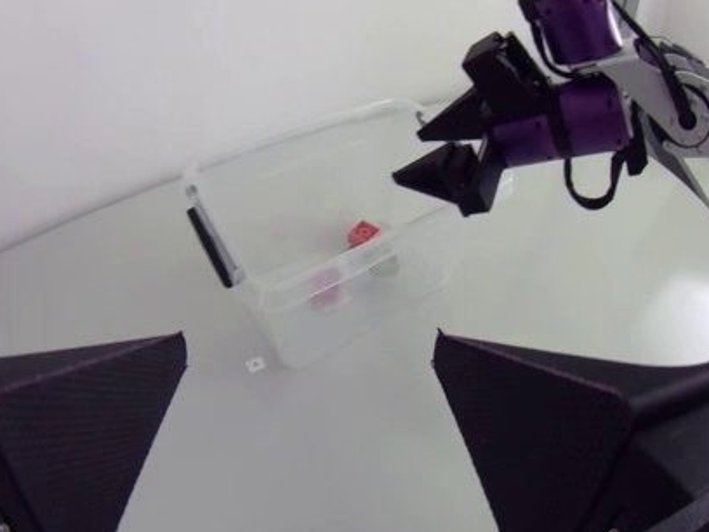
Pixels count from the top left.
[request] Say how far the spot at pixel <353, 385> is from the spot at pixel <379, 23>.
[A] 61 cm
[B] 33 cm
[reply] A
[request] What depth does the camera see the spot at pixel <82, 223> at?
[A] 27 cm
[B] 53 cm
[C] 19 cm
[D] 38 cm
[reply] B
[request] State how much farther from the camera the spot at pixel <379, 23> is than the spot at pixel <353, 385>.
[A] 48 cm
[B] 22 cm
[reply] B
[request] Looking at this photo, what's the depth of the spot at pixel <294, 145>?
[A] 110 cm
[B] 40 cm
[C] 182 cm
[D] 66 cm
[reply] B
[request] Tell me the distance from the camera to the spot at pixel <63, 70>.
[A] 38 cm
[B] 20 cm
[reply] A
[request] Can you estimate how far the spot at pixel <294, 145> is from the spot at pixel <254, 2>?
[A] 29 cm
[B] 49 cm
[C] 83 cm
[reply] A
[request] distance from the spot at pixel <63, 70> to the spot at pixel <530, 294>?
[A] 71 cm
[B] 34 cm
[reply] A
